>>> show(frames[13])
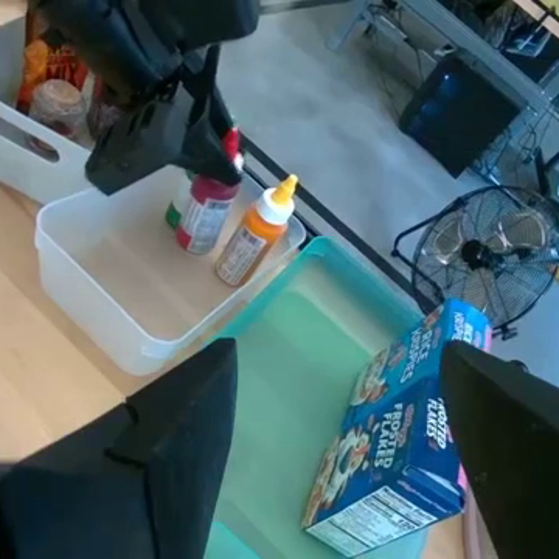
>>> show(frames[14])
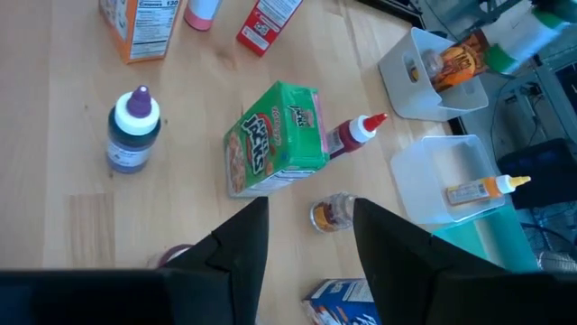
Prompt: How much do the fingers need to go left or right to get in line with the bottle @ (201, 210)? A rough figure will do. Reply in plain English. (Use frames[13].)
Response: I'd say 9 cm to the left.

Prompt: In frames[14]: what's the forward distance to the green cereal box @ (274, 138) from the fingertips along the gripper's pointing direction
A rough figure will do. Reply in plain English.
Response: I'd say 14 cm.

